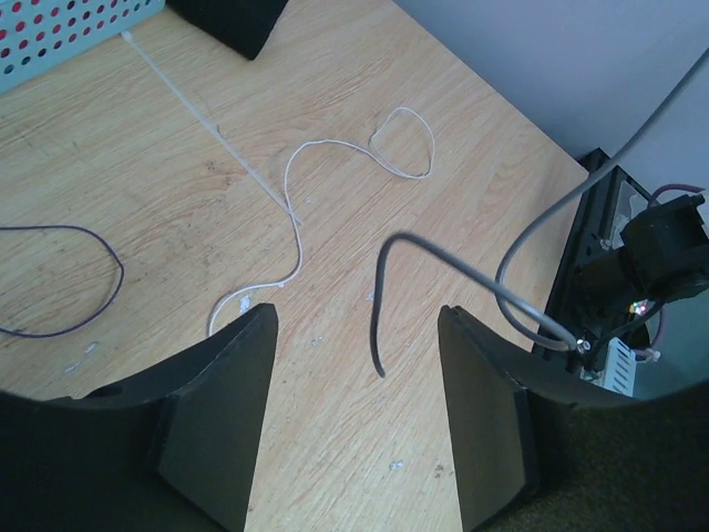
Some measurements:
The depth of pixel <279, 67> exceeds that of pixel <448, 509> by 14.2 cm.
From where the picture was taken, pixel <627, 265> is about 45.7 cm away.
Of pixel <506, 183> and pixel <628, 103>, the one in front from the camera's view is pixel <506, 183>.
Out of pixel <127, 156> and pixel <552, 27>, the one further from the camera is pixel <552, 27>.
